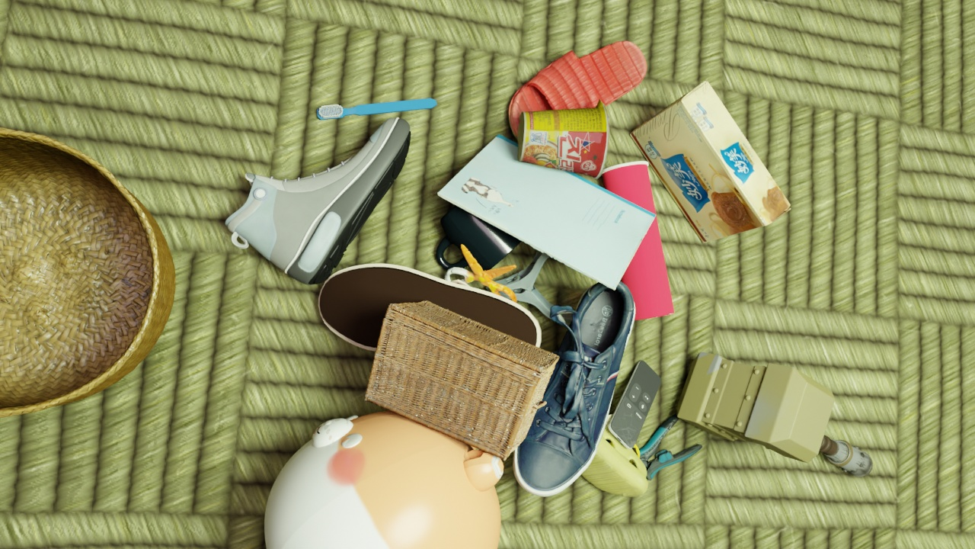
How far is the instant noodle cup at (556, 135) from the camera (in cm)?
95.5
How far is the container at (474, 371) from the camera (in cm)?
79.9
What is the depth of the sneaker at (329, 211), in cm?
91.3
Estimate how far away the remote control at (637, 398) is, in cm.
97.8
